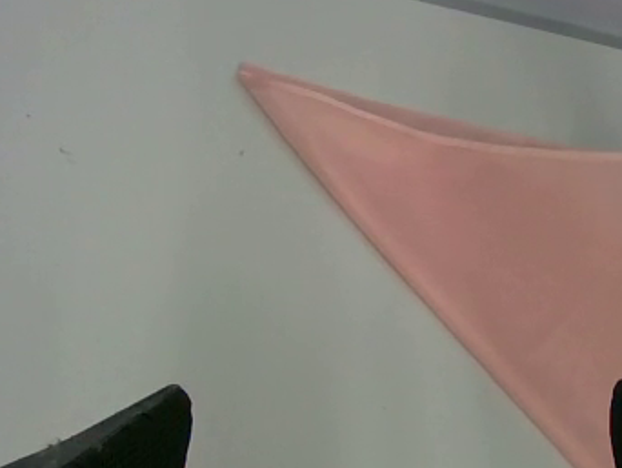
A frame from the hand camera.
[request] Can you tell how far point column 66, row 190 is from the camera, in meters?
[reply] The depth is 0.546 m.
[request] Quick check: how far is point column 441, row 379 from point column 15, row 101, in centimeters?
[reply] Estimated: 38.3 cm.
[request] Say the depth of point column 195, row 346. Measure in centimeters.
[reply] Estimated at 51.2 cm.
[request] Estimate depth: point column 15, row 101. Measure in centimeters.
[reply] Looks like 57.1 cm.
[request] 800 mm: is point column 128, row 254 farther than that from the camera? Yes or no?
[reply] no
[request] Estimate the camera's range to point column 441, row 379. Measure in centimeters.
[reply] That's 54.1 cm.
